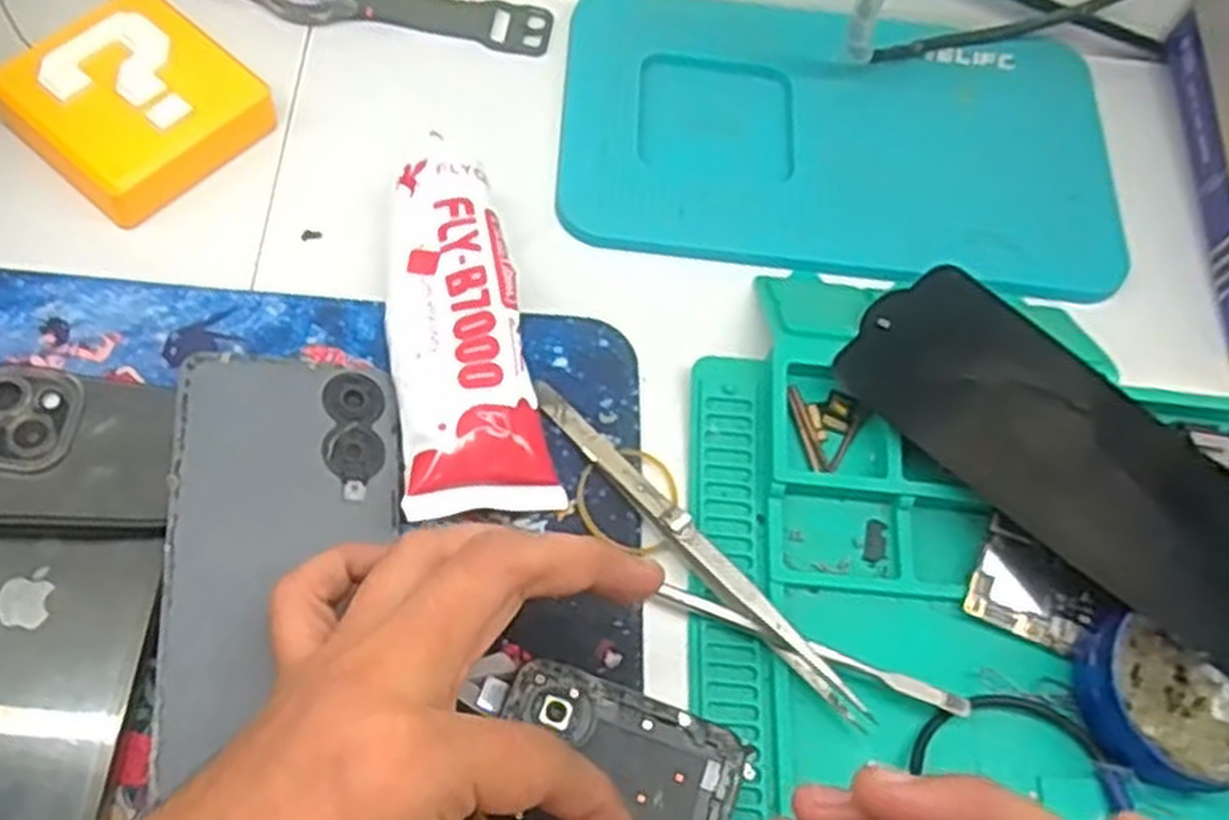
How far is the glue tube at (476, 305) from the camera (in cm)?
34.8
